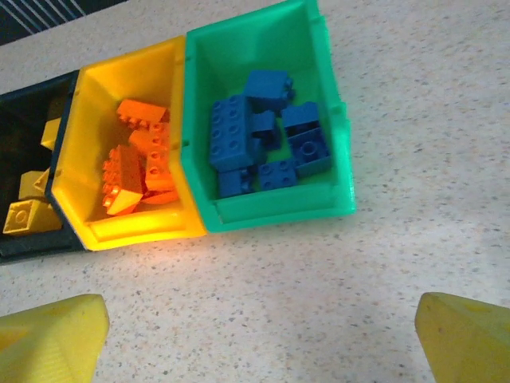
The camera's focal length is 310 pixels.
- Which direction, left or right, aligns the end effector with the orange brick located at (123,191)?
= left
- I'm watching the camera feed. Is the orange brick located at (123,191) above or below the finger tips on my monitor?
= Above.
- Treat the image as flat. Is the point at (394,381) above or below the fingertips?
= Below.
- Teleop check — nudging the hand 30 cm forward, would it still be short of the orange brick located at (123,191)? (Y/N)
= N.
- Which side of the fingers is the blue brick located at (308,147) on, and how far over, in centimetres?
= right: 4.3
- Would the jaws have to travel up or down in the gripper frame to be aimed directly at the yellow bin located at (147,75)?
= up
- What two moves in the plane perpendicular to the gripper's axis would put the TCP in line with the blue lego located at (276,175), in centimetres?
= right: 1.5; down: 3.1
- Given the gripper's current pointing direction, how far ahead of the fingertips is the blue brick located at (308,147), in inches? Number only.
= 7.5
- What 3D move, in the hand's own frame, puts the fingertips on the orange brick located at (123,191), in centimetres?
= left: 11.4; down: 4.1; forward: 16.8
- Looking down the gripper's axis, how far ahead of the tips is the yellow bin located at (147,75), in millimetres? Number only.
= 264
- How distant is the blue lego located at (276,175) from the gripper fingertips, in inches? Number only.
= 7.1
